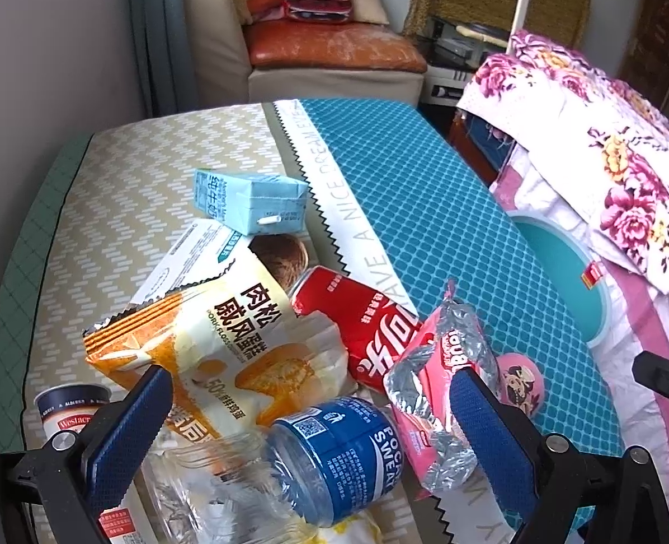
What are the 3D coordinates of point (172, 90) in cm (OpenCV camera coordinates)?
(-51.1, -59.1, 91.0)

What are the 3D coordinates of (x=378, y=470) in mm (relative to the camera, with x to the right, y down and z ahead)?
(23, 95, 145)

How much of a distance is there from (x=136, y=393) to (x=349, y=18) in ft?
5.019

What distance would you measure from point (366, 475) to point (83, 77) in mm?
854

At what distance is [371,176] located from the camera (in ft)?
1.282

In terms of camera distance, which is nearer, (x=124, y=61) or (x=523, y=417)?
(x=523, y=417)

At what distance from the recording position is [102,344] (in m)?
0.116

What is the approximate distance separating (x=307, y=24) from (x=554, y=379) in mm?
1395

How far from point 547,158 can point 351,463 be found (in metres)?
0.690

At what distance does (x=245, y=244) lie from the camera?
238 mm

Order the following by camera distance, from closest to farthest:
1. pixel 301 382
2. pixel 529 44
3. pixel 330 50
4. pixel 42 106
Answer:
pixel 301 382, pixel 42 106, pixel 529 44, pixel 330 50

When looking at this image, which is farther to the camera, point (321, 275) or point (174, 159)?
point (174, 159)

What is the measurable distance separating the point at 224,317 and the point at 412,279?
208 millimetres

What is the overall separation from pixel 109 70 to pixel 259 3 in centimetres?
71.8

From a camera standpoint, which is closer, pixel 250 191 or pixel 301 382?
pixel 301 382

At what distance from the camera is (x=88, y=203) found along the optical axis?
32.3cm

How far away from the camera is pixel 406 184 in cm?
39.3

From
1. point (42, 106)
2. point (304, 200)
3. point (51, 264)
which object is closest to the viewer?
point (304, 200)

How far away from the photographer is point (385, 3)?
1363mm

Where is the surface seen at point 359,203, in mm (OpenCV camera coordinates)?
(27, -72, 360)

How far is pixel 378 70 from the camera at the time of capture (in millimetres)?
1051

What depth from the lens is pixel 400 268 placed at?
311 millimetres

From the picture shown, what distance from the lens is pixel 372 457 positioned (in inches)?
5.76
